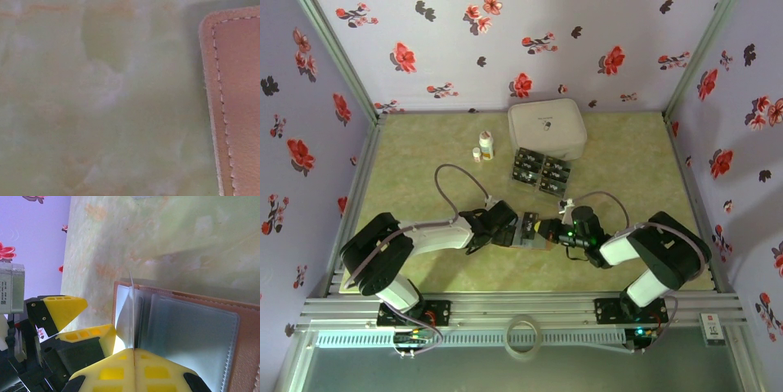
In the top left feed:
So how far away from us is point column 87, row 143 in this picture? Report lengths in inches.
4.2 inches.
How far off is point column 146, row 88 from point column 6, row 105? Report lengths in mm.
43 millimetres.
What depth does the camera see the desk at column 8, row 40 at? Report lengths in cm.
10.9 centimetres.
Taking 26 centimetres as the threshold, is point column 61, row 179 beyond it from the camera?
Nope.
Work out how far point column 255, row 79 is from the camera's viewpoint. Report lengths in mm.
99 millimetres.
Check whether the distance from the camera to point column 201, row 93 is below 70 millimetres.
Nope.
